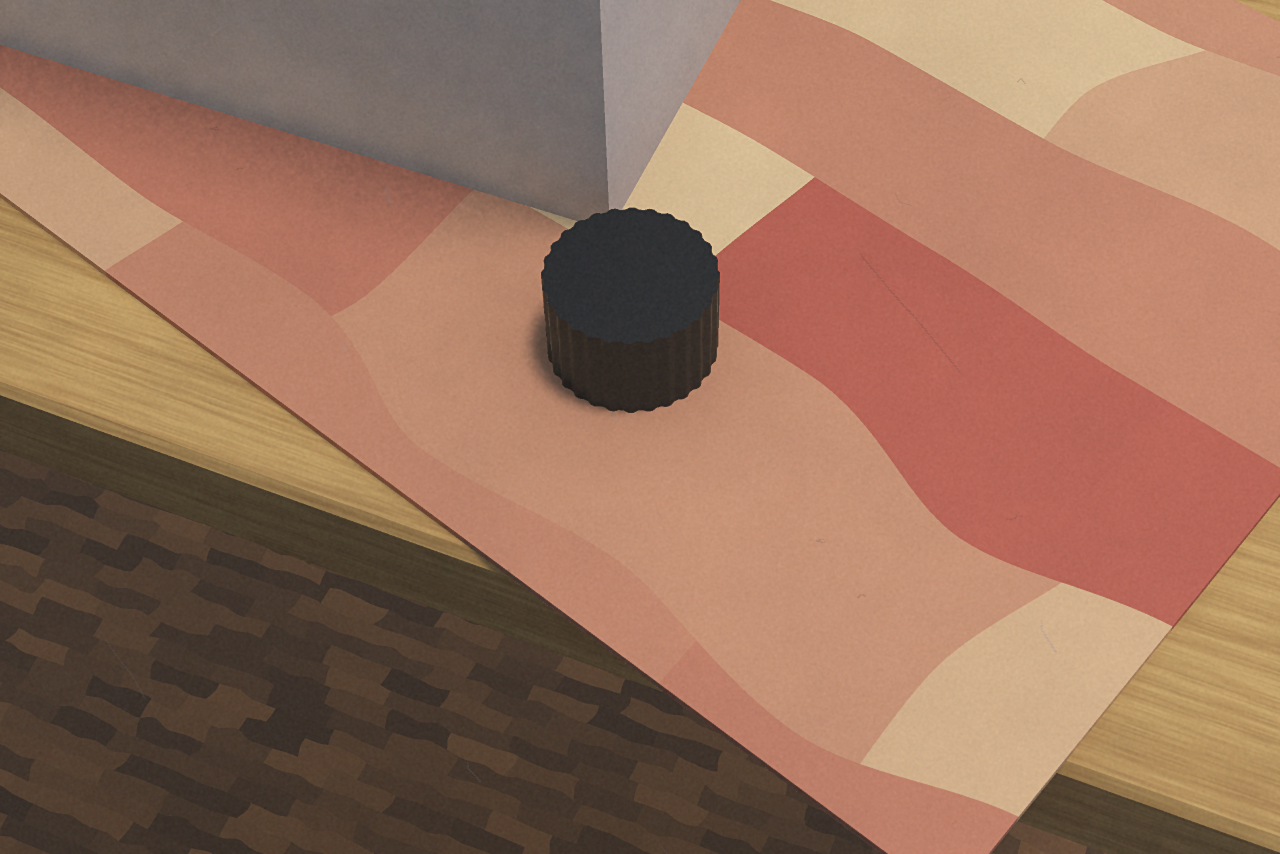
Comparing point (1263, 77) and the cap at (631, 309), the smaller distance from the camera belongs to the cap at (631, 309).
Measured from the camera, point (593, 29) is 403 mm away.
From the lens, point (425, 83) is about 436 mm away.
